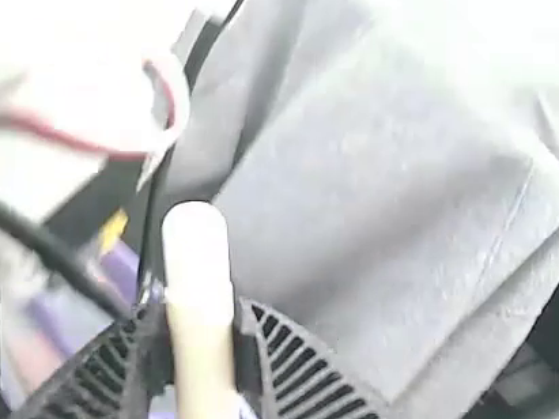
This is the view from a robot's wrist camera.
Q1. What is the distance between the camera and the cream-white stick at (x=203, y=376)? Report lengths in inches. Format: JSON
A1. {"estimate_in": 4.9}

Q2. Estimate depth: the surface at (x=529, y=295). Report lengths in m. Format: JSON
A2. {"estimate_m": 0.582}

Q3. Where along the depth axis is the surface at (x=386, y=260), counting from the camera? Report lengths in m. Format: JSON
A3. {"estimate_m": 0.589}

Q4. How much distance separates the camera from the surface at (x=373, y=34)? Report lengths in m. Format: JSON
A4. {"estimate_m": 0.611}

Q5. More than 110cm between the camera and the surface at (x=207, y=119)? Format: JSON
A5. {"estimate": false}

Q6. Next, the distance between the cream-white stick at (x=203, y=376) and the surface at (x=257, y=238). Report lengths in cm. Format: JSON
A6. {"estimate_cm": 51.7}

